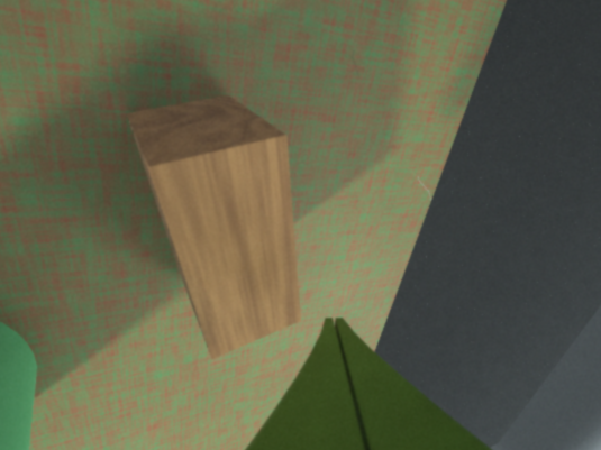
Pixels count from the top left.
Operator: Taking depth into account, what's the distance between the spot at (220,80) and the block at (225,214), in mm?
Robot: approx. 57 millimeters
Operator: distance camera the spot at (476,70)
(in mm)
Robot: approx. 183 millimeters
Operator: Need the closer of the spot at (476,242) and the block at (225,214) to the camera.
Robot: the block at (225,214)
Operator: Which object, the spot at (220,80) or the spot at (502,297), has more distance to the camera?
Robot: the spot at (502,297)
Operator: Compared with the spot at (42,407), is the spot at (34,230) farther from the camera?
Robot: no
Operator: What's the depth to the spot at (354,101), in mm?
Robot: approx. 159 millimeters
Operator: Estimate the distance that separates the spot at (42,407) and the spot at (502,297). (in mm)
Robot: approx. 2839 millimeters
